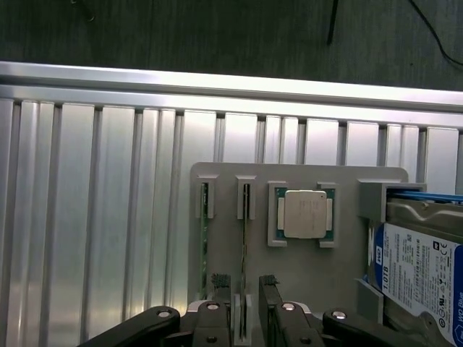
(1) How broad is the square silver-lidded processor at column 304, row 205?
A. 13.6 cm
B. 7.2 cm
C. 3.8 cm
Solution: C.
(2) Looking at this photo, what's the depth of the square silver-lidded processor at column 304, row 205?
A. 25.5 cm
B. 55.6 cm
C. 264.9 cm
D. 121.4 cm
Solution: A.
